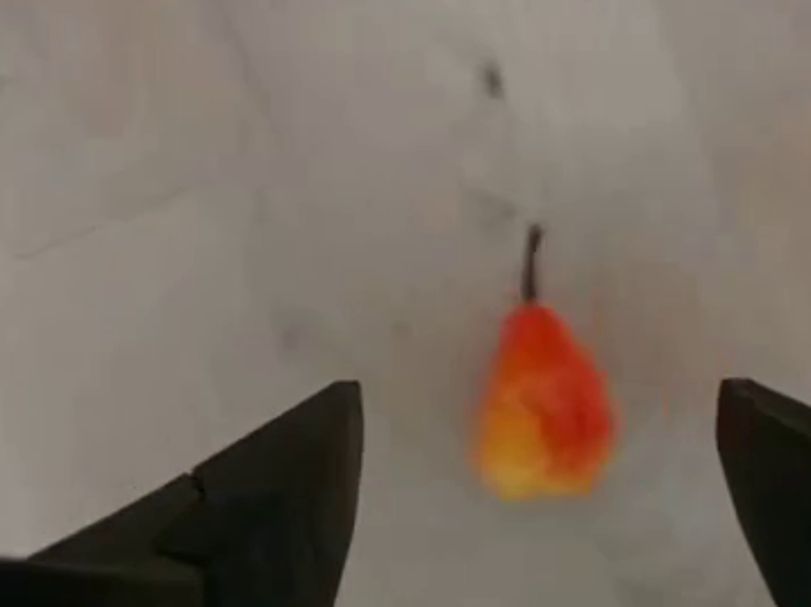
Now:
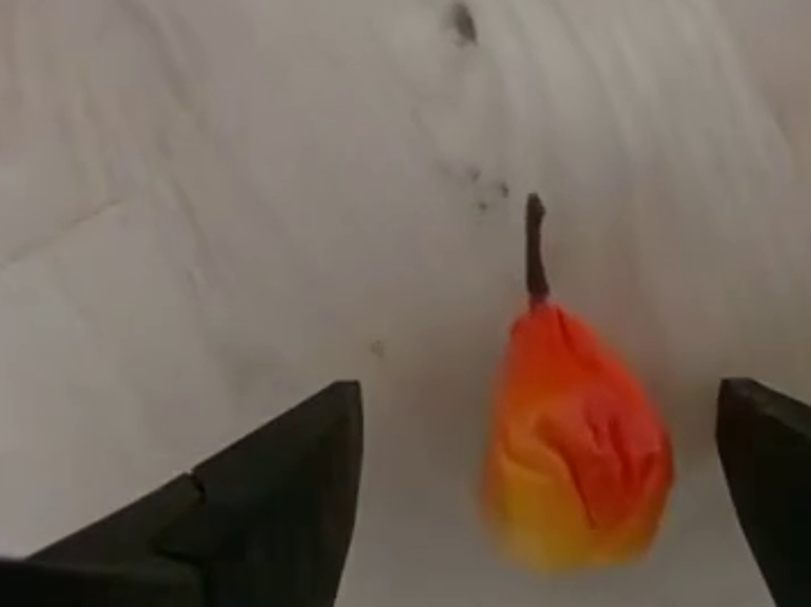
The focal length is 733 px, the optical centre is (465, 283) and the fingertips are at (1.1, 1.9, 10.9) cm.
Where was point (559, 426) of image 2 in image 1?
[537, 394]
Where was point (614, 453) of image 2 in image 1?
[577, 416]
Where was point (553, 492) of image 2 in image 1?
[527, 443]
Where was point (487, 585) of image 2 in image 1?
[465, 511]
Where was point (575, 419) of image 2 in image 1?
[550, 390]
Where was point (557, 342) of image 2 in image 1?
[541, 333]
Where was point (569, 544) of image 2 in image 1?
[535, 481]
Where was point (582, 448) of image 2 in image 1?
[553, 412]
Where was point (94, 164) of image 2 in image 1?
[181, 155]
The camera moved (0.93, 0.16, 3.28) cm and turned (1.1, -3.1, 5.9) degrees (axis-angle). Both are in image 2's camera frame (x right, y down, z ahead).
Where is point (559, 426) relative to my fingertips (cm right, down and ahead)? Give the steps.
In image 1: (537, 394)
Lens distortion: small
With the camera's turn undone = (537, 394) rotated by (-1.1, 3.1, -5.9) degrees = (589, 399)
Parallax in x = 589 − 559 = 30 px
Pixels from centre = 589 − 465 = 124 px
Depth = (focal length × move right − pixels from centre × move ahead) ÷ parallax = (733 × 0.93 − 124 × 3.28) ÷ 30 = (681.69 − 406.72) ÷ 30 = 274.97 ÷ 30 = 9.2 cm
Right of the camera = (x − centre x) × depth ÷ focal length = (559 − 465) × 9.2 ÷ 733 = 1.2 cm
Down from the camera = (y − centre y) × depth ÷ focal length = (426 − 283) × 9.2 ÷ 733 = 1.8 cm
Offset = (right, down, depth) − fingertips = (1.2, 1.8, 9.2) − (1.1, 1.9, 10.9) = (0.1, -0.1, -1.7) cm
Between the fingers? yes
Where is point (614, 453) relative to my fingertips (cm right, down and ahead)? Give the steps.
In image 1: (577, 416)
Lens distortion: small
With the camera's turn undone = (577, 416) rotated by (-1.1, 3.1, -5.9) degrees = (632, 418)
Parallax in y = 418 − 453 = -35 px
Pixels from centre = 418 − 283 = 135 px
Depth = (focal length × move down − pixels from centre × move ahead) ÷ parallax = (733 × 0.16 − 135 × 3.28) ÷ (-35) = (117.28 − 442.8) ÷ (-35) = -325.52 ÷ (-35) = 9.3 cm
Right of the camera = (x − centre x) × depth ÷ focal length = (614 − 465) × 9.3 ÷ 733 = 1.9 cm
Down from the camera = (y − centre y) × depth ÷ focal length = (453 − 283) × 9.3 ÷ 733 = 2.2 cm
Offset = (right, down, depth) − fingertips = (1.9, 2.2, 9.3) − (1.1, 1.9, 10.9) = (0.8, 0.3, -1.6) cm
Between the fingers? yes
